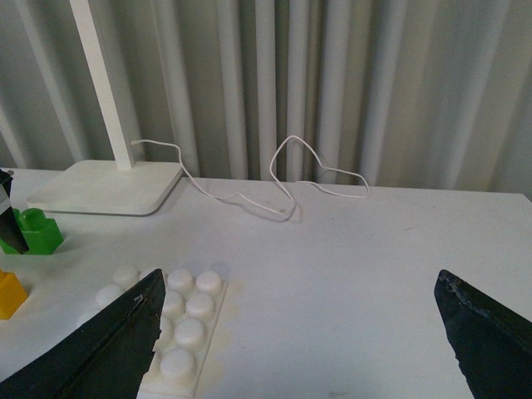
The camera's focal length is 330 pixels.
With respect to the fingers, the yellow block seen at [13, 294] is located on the left.
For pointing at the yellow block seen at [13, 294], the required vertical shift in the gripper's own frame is down.
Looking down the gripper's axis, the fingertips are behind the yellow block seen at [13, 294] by 17.3 cm.
